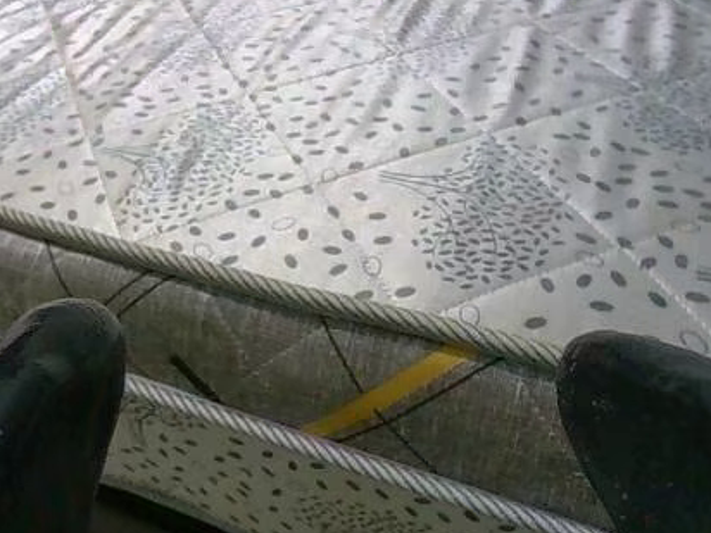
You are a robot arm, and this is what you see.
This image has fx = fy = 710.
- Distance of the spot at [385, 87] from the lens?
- 41.7 centimetres.
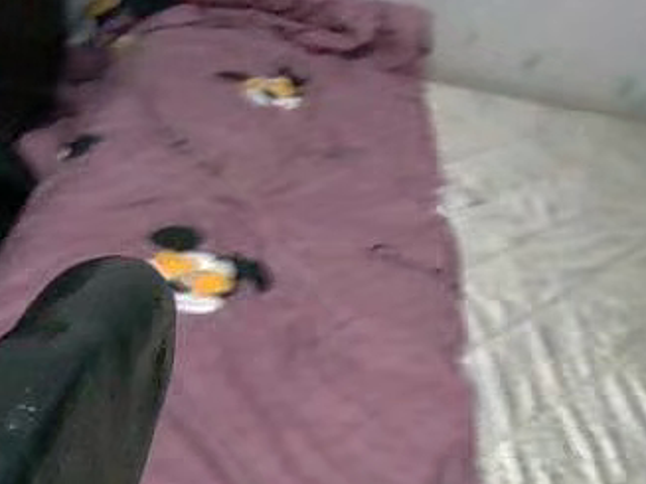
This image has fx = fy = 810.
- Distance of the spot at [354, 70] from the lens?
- 123.6 centimetres.
